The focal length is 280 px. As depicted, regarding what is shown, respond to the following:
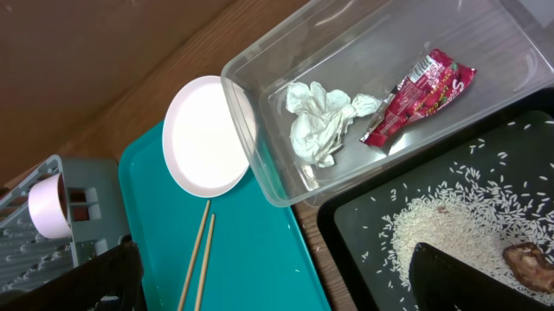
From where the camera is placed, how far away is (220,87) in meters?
0.448

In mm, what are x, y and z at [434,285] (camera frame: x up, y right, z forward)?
(-38, 46, 80)

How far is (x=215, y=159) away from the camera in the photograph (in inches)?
17.74

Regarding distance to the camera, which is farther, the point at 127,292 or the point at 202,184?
the point at 202,184

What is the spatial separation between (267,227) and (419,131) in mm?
231

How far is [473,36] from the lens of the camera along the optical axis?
312mm

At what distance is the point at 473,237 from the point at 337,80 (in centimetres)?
23.7

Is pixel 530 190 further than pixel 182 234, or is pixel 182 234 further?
pixel 182 234

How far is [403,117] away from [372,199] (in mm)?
104

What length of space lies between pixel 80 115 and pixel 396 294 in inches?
26.08

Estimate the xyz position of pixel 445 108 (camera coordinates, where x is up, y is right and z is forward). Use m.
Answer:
(0.052, 0.193, 0.315)

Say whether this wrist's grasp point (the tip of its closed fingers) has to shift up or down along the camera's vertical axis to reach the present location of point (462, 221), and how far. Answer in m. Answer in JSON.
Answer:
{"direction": "down", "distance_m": 0.037}

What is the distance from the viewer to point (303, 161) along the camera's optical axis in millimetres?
371

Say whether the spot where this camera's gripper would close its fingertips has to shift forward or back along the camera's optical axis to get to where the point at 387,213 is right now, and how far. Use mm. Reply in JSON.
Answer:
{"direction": "forward", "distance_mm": 235}

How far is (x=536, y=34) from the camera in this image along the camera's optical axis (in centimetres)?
28.2

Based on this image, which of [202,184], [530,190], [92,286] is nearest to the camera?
[92,286]

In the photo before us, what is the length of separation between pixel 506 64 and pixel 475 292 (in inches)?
13.00

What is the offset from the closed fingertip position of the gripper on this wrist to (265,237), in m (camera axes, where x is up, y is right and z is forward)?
(-0.082, -0.013, 0.301)

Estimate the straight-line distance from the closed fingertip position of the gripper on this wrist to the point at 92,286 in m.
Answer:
0.052

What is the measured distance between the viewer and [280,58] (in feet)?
1.169

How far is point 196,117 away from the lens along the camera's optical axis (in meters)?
0.473

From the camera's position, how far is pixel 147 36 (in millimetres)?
480

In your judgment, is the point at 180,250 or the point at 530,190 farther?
the point at 180,250

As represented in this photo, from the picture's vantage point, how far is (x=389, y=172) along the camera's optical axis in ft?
1.082

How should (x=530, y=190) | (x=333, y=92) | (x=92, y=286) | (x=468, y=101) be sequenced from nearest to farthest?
(x=92, y=286), (x=530, y=190), (x=468, y=101), (x=333, y=92)

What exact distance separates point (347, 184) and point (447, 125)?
129mm

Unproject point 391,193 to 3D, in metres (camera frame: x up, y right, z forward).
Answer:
(-0.046, 0.138, 0.331)
